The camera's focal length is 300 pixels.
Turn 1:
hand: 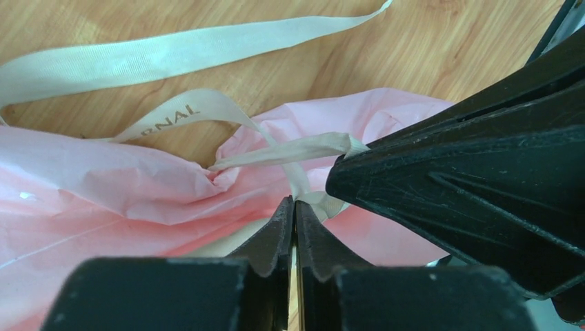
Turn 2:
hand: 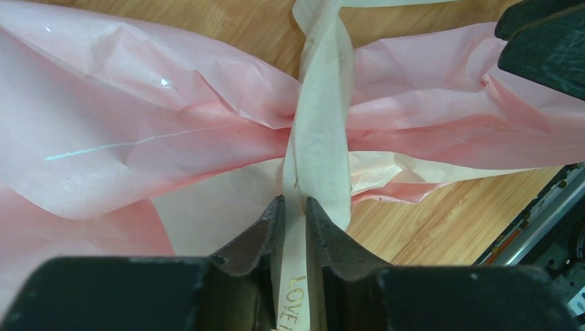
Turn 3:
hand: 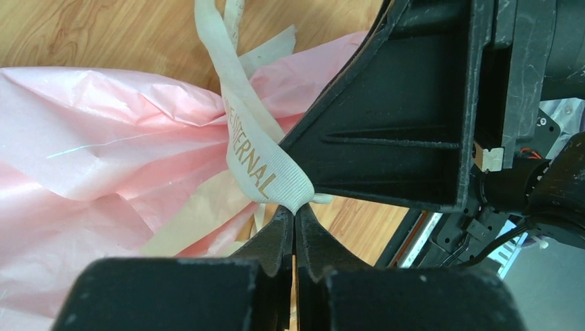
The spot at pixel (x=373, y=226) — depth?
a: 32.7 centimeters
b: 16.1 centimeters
a
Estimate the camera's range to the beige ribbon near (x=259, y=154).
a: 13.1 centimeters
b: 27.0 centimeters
a
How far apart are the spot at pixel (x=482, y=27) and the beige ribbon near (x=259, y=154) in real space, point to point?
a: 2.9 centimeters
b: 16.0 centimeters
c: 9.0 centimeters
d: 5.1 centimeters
c
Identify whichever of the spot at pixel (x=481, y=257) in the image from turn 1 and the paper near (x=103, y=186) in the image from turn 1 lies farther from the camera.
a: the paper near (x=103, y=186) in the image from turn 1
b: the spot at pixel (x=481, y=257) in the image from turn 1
a
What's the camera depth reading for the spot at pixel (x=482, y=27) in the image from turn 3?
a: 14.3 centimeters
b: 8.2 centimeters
b
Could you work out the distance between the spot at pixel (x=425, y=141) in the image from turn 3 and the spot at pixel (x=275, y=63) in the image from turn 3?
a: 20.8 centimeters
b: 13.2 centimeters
a
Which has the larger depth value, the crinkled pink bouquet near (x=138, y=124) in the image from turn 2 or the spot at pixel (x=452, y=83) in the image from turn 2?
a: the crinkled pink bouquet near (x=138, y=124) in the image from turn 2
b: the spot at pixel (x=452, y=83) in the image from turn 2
b
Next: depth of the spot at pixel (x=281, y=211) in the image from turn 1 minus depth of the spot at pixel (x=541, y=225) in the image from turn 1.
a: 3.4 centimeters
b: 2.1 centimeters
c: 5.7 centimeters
a
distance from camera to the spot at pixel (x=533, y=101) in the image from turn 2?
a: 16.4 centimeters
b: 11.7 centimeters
a
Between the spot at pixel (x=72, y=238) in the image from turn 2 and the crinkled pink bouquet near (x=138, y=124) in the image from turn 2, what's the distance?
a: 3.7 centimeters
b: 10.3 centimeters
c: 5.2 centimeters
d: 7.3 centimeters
d
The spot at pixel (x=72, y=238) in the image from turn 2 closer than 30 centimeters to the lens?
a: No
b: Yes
b
